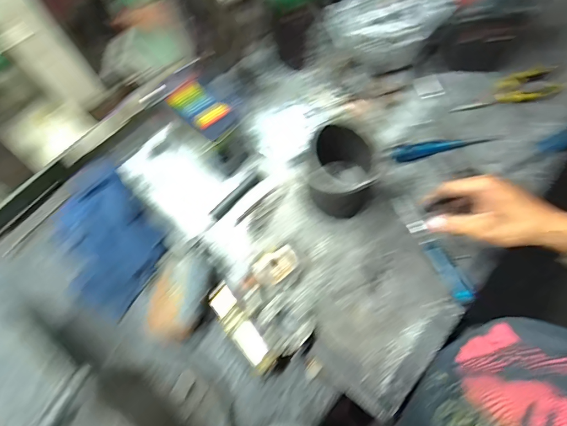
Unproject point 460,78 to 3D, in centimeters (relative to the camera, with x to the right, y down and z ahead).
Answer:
(34.1, -25.9, 69.6)

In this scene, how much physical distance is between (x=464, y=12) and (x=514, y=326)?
50.4 cm

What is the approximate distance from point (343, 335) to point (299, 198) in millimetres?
229

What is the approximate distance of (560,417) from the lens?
0.26 meters

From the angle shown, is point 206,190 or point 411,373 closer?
point 411,373

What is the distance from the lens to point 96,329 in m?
0.59

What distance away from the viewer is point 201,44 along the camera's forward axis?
24.05 inches

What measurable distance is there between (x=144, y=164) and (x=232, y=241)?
0.672 feet

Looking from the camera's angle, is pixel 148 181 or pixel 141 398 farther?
pixel 148 181

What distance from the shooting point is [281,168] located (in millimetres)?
629

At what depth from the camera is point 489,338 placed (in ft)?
1.60

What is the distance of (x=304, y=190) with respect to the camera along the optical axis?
62.3cm

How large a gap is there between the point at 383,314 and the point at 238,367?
233 mm

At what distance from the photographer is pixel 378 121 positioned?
26.97 inches

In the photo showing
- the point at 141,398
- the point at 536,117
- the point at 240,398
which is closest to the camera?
the point at 141,398

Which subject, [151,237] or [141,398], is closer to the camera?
[141,398]

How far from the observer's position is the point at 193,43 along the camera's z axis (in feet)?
1.96

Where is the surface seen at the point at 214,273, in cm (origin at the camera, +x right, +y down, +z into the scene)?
(-10.8, 9.4, 58.4)

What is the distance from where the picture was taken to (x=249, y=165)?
630 mm

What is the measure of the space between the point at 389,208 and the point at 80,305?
0.51 m

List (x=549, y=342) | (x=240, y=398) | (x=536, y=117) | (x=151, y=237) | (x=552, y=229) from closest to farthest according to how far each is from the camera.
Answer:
(x=552, y=229)
(x=549, y=342)
(x=240, y=398)
(x=151, y=237)
(x=536, y=117)

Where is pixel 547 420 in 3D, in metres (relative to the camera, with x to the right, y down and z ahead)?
(0.194, 0.152, 0.262)

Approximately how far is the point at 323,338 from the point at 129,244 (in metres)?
0.33
